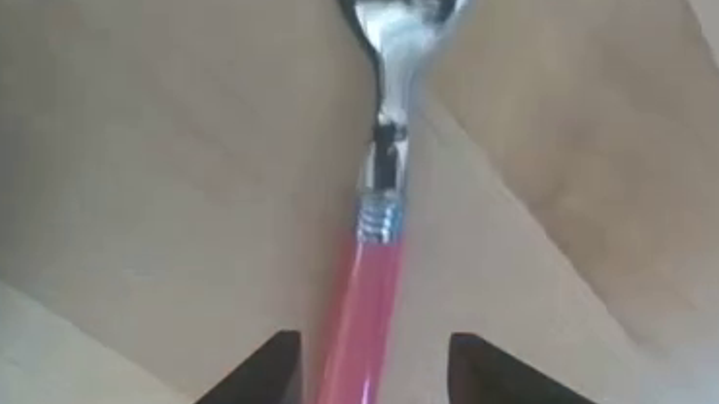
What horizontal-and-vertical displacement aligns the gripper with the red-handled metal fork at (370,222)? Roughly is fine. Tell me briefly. 1 millimeter to the left and 16 millimeters up.
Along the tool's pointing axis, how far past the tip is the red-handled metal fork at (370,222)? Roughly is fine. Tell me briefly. 33 millimeters or so.
